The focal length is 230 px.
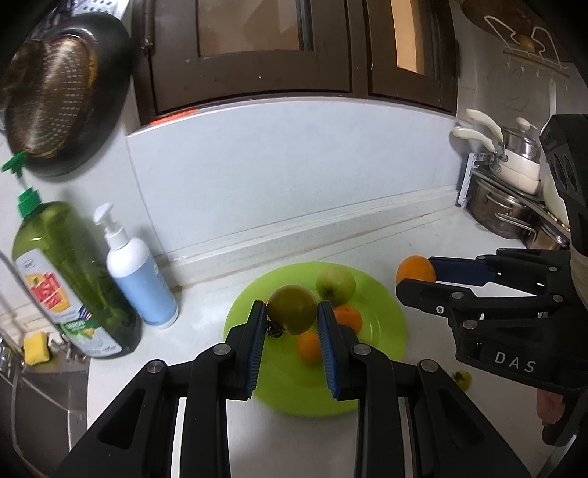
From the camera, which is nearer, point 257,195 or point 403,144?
point 257,195

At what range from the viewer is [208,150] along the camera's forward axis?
0.849ft

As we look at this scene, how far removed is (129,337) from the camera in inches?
9.22

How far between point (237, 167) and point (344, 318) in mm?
236

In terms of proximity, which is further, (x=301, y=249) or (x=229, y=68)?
(x=301, y=249)

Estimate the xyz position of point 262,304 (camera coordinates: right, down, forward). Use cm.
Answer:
(-1.5, 2.8, 11.5)

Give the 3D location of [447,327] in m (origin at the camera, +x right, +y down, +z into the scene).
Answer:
(0.219, 0.108, 0.247)

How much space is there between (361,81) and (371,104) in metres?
0.088

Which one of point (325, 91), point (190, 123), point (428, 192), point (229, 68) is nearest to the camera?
point (190, 123)

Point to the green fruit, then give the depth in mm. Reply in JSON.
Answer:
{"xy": [291, 309], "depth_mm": 111}

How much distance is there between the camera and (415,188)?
444 millimetres

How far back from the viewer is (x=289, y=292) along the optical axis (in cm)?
11.5

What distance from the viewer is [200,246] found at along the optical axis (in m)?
0.333

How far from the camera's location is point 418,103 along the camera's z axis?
391 mm

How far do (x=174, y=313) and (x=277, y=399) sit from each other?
18.6cm

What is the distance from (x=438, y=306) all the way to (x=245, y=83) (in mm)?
368

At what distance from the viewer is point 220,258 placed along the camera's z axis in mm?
341

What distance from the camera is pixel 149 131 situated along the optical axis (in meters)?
0.211
